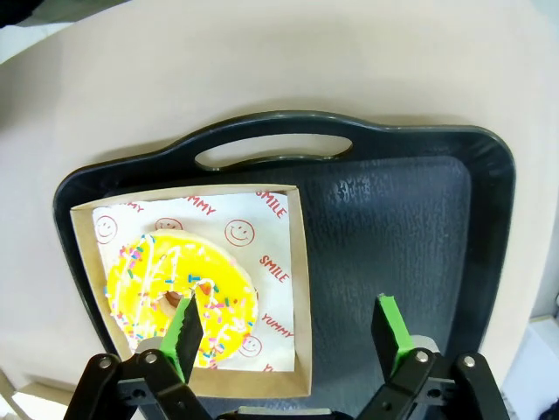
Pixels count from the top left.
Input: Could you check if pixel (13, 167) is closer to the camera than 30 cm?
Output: yes
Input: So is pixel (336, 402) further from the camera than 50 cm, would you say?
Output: no
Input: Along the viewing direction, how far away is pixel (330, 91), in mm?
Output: 167 mm
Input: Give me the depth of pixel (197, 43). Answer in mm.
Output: 158 mm
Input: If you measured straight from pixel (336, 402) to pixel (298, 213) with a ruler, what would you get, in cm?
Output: 18.6 cm
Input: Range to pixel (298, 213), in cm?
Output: 17.3 cm
